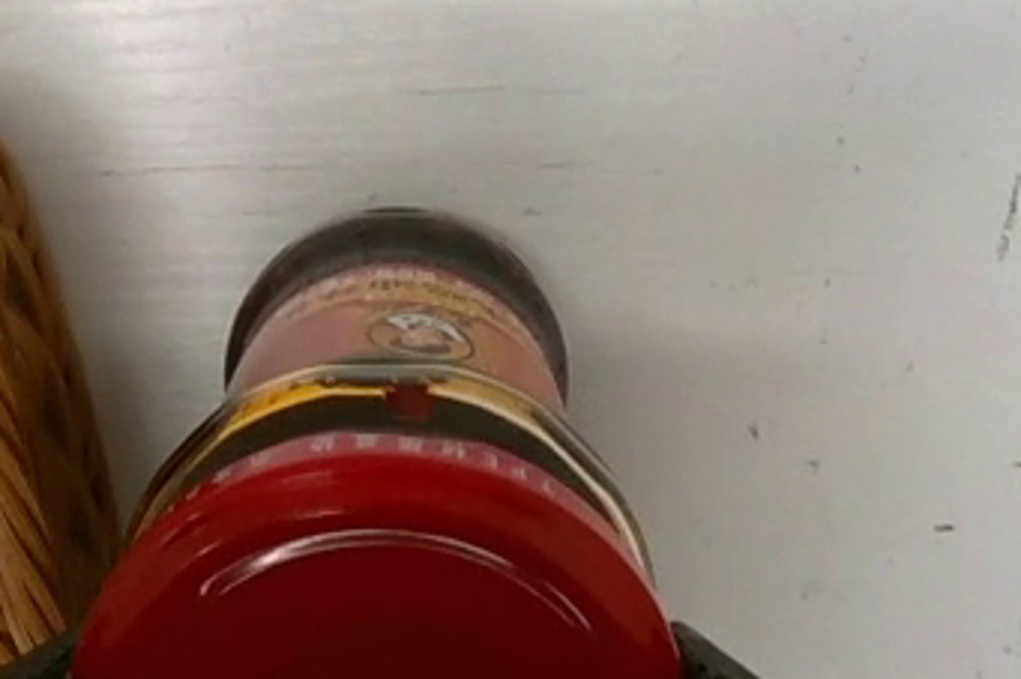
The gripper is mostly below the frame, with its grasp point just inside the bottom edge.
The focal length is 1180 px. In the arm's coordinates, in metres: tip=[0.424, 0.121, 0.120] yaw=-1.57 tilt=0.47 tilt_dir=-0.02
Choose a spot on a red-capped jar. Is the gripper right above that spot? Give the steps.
Red-capped jar: at (378, 662)
Spot straight below the gripper: (385, 647)
Offset right in the image ≈ 0.000 m
Offset up in the image ≈ 0.014 m
Image right, in the arm's axes = (cos(yaw), sin(yaw)) = (cos(-1.57), sin(-1.57)) = (0.001, -1.000)
Image up, in the arm's axes = (-sin(yaw), cos(yaw)) = (1.000, 0.001)
Move = offset right × image right + offset up × image up = 0.000 × (0.001, -1.000) + 0.014 × (1.000, 0.001) = (0.014, 0.000) m
Target = tip + move = (0.424, 0.121) + (0.014, 0.000) = (0.438, 0.121) m
Distance to move = √(0.014² + 0.000²) = 0.014 m
Lined up (within 0.02 m)? 0.014 < 0.02, so yes
